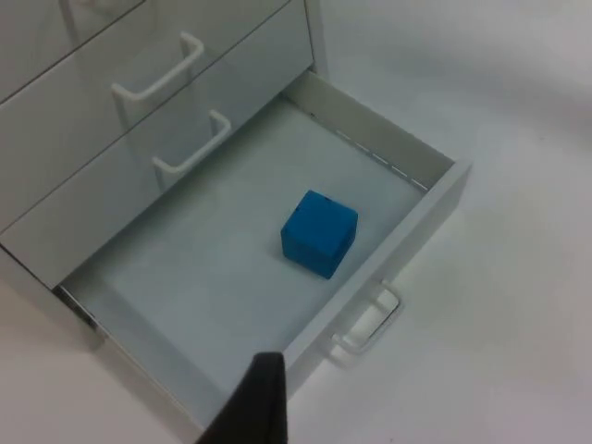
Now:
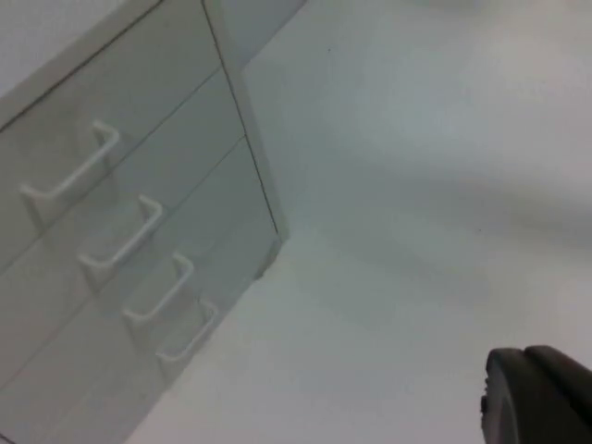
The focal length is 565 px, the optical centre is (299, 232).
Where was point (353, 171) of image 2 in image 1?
[414, 61]
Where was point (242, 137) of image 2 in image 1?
out of view
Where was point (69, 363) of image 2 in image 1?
[97, 199]
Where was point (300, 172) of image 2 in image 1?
[356, 56]
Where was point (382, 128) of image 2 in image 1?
[453, 18]
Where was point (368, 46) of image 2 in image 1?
out of view
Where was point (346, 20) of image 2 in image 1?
out of view
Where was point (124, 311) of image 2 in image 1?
[156, 157]
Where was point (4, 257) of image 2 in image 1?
[34, 63]
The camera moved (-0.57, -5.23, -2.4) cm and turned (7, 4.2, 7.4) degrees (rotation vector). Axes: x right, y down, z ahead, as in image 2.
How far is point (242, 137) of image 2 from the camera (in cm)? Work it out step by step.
Same point in image 1: out of view, so can't triangulate
Depth ≈ 52.5 cm
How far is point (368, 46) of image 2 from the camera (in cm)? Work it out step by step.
Same point in image 1: out of view, so can't triangulate
Depth ≈ 87.8 cm
